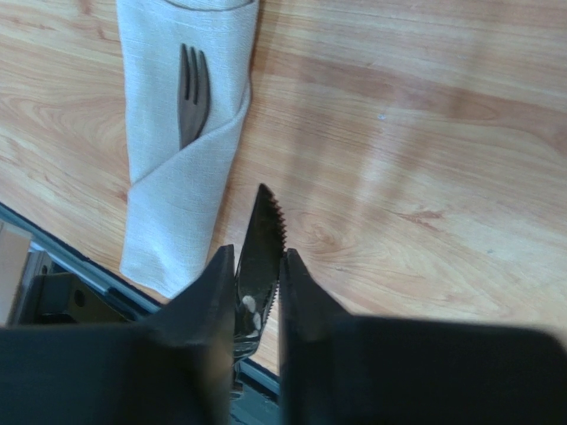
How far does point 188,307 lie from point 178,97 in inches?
7.92

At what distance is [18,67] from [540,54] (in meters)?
0.413

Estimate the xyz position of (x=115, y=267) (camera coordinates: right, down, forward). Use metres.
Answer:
(-0.191, 0.063, 0.418)

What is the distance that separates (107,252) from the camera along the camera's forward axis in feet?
1.351

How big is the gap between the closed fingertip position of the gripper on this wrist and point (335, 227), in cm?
10.8

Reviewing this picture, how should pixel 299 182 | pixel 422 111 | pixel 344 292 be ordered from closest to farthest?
pixel 422 111 < pixel 299 182 < pixel 344 292

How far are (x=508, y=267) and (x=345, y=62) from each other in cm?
13.5

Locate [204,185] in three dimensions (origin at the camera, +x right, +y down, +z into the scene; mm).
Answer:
(-55, -19, 263)

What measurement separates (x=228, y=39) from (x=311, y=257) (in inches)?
5.93

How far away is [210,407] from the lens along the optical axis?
64 millimetres

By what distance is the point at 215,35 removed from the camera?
225mm

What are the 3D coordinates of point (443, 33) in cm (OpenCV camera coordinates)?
(7.1, -8.0, 17.4)

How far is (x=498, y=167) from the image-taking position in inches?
7.35

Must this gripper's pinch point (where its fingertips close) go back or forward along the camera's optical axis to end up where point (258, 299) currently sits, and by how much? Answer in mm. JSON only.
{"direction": "back", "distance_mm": 19}

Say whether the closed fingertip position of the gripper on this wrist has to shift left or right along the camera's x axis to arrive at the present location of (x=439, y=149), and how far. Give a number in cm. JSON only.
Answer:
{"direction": "right", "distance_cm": 8.9}

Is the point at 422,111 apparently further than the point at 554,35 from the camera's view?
Yes

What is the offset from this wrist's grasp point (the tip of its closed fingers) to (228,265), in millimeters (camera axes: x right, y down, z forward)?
(-6, 0, -29)

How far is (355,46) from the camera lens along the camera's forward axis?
19.4 centimetres

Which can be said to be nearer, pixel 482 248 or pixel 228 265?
pixel 228 265

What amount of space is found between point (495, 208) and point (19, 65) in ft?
1.351

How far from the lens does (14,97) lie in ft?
1.222

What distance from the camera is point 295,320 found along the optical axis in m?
0.079

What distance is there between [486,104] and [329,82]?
0.251 ft

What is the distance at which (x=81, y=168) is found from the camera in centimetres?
36.5

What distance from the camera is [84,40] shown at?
28.7 cm

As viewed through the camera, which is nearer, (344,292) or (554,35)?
(554,35)

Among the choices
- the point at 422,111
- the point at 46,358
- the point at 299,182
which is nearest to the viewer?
the point at 46,358
